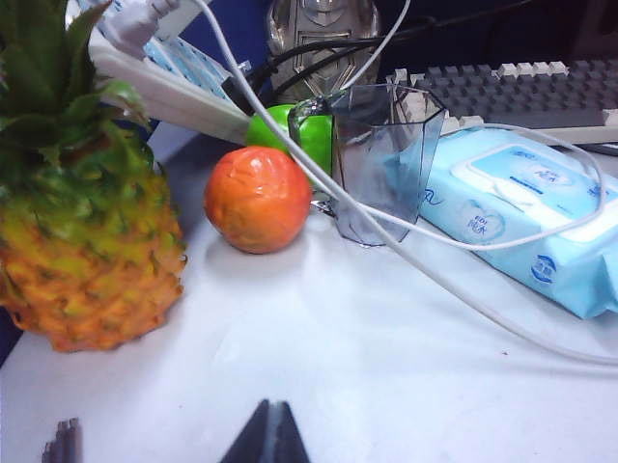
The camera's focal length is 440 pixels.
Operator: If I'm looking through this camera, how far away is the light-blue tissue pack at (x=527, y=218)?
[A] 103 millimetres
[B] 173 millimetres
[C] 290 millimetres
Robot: C
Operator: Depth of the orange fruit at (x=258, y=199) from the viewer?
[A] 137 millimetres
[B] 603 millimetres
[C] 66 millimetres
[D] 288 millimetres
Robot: D
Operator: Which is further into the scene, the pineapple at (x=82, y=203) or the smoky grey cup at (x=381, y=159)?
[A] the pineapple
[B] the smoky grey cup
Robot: B
